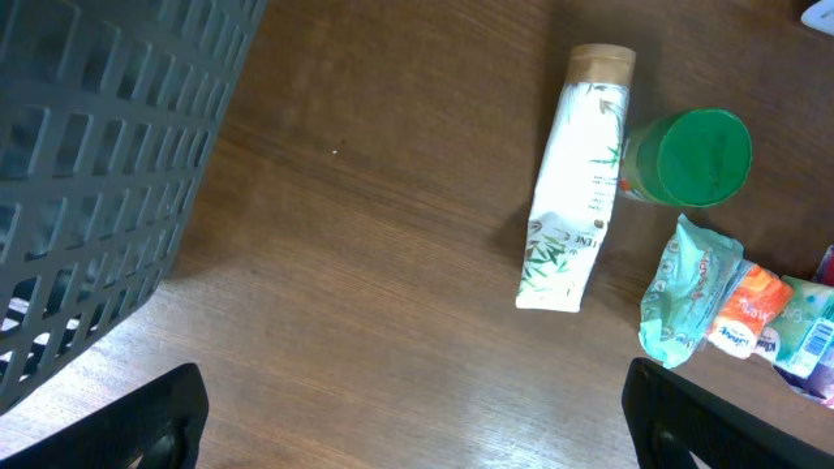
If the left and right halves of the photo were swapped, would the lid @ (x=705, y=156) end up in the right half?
no
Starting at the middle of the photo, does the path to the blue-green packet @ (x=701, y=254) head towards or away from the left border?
away from
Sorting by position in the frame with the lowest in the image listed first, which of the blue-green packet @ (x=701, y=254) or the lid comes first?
the blue-green packet
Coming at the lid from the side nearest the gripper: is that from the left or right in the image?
left
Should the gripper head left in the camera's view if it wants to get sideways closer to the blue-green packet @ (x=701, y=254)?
no
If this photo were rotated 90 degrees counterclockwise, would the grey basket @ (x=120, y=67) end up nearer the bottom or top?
bottom
